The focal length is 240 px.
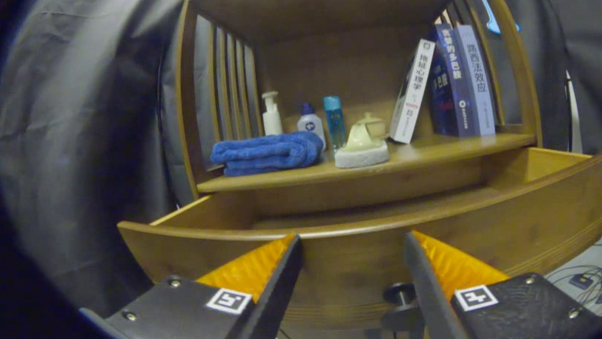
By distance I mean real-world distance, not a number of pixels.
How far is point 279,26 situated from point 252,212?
49.3 centimetres

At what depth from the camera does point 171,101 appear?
0.730 meters

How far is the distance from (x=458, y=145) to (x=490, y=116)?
0.123 meters

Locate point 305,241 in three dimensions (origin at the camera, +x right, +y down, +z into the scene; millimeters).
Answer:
(1, 55, 157)

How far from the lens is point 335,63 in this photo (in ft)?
1.956

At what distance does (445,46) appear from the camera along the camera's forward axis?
346mm

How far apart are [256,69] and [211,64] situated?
0.820 feet

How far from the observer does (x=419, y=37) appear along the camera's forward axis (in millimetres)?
518

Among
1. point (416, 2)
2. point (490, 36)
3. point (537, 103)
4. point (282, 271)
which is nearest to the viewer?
point (282, 271)

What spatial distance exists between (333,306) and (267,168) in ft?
0.881

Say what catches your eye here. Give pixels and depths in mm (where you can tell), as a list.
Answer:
- small white bottle [311,122]: 579 mm
- folded blue towel [268,153]: 374 mm
- countertop [440,150]
- white pump bottle [271,115]: 588 mm
- dark round knob [399,294]

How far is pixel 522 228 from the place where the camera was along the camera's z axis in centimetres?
12.3

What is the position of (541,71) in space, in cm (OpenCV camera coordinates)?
(83.1, -38.1, 46.5)

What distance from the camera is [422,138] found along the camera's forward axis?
479mm

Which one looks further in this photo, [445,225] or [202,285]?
[445,225]

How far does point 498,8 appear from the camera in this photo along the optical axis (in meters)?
0.202

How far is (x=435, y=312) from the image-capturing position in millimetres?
66

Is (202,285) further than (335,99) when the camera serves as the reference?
No
